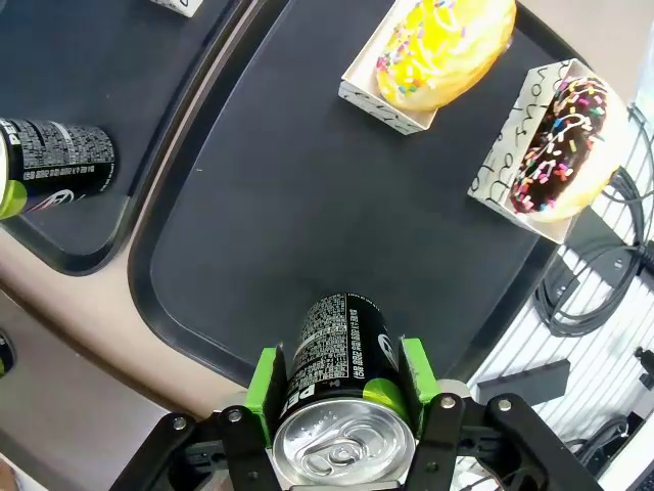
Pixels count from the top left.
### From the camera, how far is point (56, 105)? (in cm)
21.4 cm.

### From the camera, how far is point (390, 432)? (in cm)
11.2 cm.

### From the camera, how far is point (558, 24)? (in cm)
20.5 cm.

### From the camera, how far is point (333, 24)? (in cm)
20.8 cm.

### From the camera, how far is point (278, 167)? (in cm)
23.2 cm.

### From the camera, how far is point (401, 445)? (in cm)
11.2 cm.

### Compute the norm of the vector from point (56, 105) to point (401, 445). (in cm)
30.9 cm.

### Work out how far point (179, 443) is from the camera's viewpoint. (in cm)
9.5 cm.

